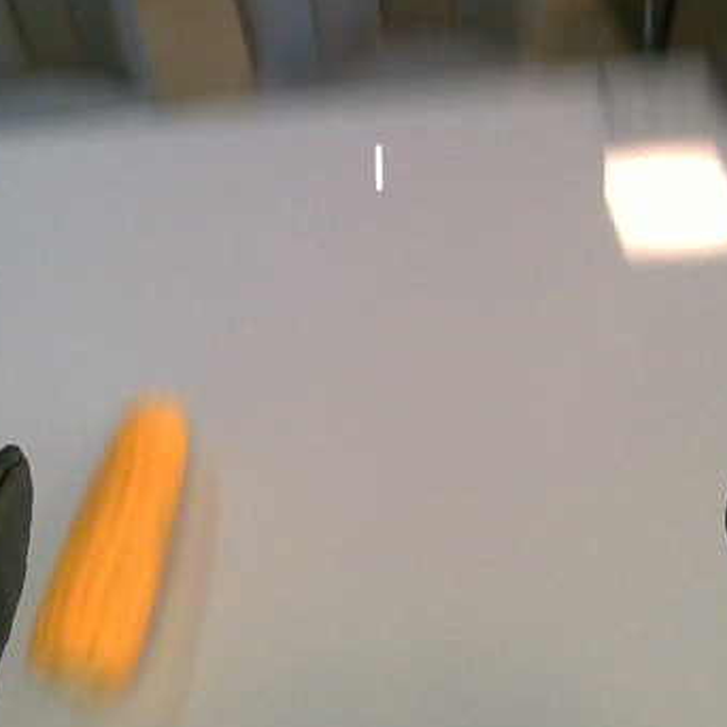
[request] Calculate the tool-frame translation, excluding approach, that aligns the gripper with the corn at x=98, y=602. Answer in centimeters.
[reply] Shift 10.0 centimeters to the left and 23.2 centimeters down.
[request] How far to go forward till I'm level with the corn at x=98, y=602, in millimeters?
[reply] 175 millimeters ahead.
